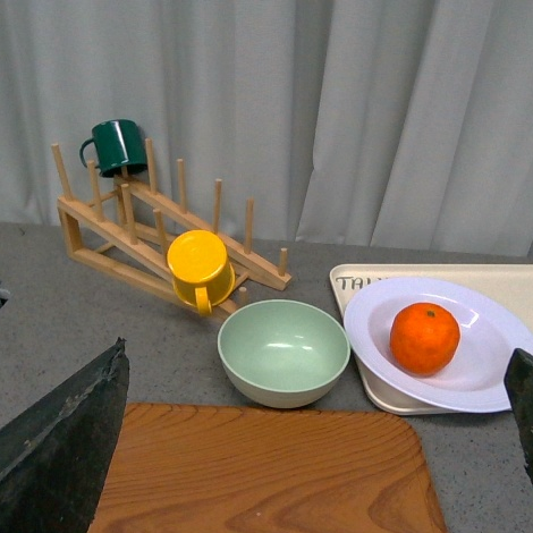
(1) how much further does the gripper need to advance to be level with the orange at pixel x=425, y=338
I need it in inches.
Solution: 11.6 in
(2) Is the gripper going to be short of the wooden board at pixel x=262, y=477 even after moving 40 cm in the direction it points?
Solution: no
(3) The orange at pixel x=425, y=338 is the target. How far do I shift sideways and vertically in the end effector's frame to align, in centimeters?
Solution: 15.0 cm to the right, then 22.0 cm down
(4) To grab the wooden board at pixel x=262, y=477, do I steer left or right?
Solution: left
